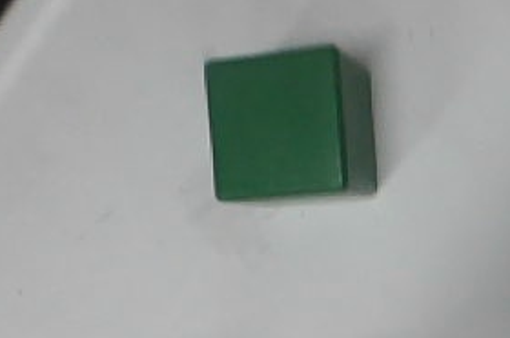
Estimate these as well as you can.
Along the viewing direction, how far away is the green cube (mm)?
The green cube has a depth from the camera of 267 mm.
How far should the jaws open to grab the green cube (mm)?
The green cube is approximately 55 mm in width.
